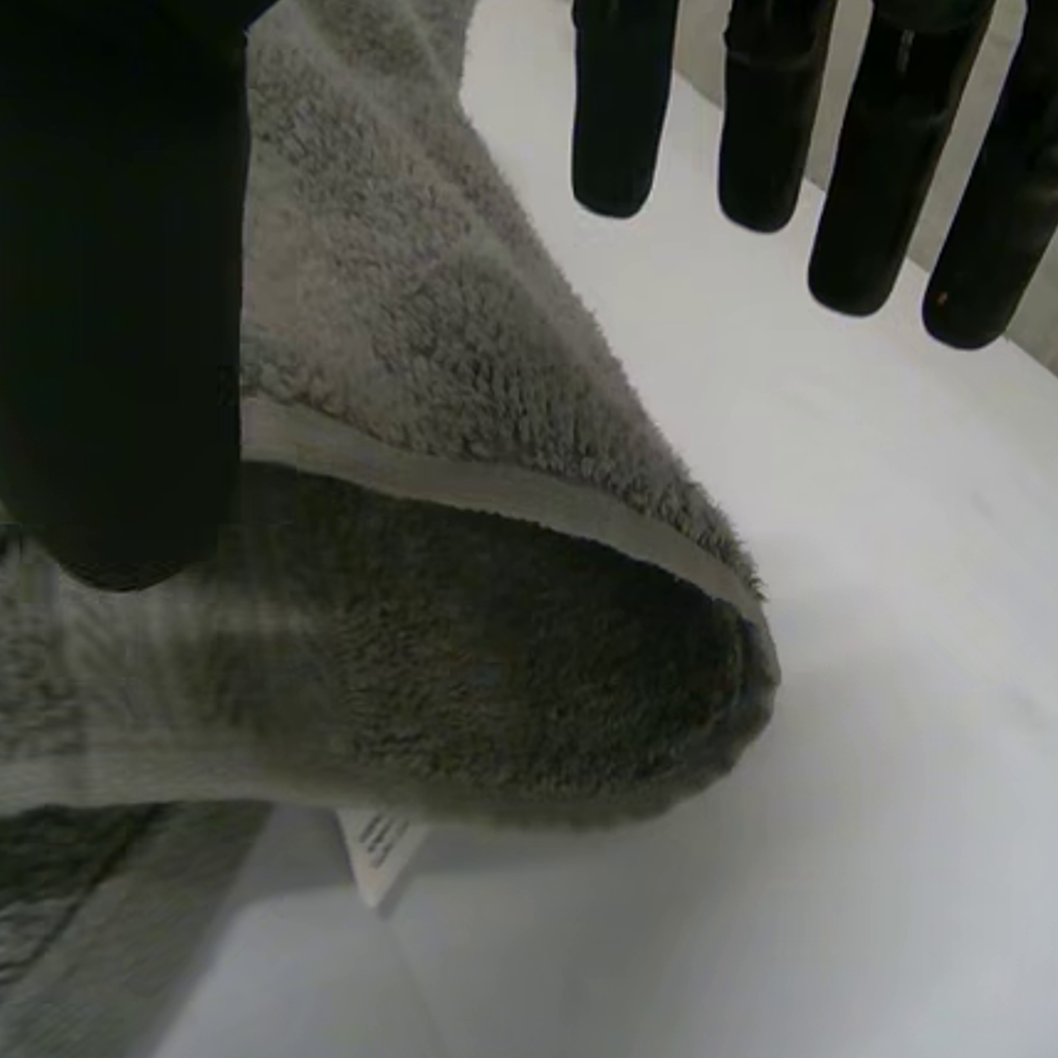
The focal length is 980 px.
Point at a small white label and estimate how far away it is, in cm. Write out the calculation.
Position in the image: (384, 846)
Endpoints: (342, 832), (401, 869)
Size in pixels = sqrt((401 - 342)**2 + (869 - 832)**2) = 70 px
Actual size ~ 1.1 cm
Distance from the camera = focal length * actual size / size in pixels = 980 * 1.1 / 70 = 15.4 cm
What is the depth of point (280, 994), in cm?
13.1
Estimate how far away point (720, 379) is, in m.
0.355
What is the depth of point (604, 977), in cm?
15.5
